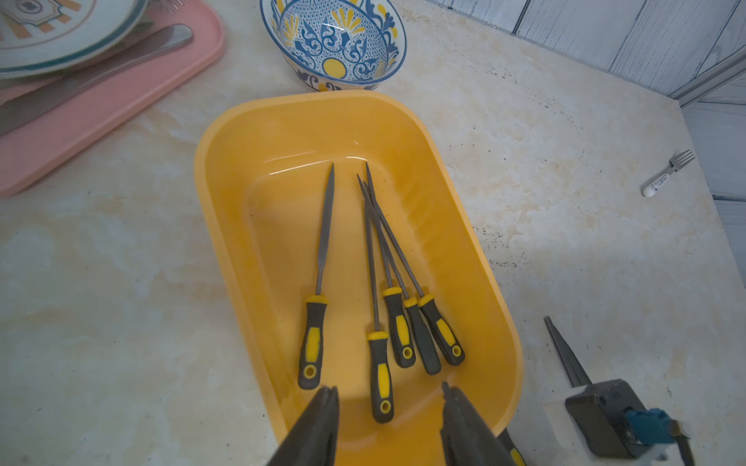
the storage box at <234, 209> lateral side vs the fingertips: left
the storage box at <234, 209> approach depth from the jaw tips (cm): 12.2
